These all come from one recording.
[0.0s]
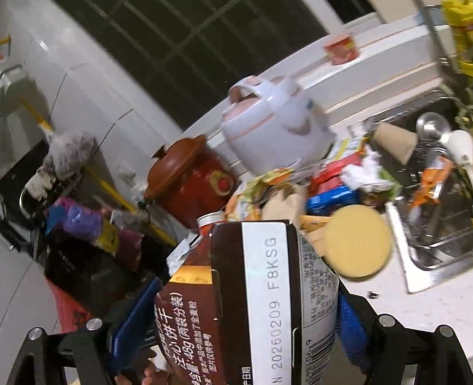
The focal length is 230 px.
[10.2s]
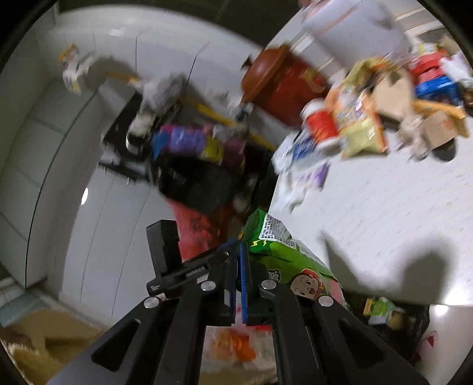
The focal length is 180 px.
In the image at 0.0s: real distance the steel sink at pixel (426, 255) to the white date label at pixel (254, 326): 10.2 inches
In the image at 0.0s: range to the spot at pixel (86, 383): 1.5 inches
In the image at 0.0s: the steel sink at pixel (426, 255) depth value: 7.8 inches
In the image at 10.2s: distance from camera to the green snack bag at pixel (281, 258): 5.2 inches
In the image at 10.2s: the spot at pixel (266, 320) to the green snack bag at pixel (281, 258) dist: 2.8 inches
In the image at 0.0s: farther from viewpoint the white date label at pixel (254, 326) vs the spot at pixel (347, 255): The spot at pixel (347, 255)
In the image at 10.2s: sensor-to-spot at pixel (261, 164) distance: 36.7 inches
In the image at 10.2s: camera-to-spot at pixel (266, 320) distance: 2.6 inches
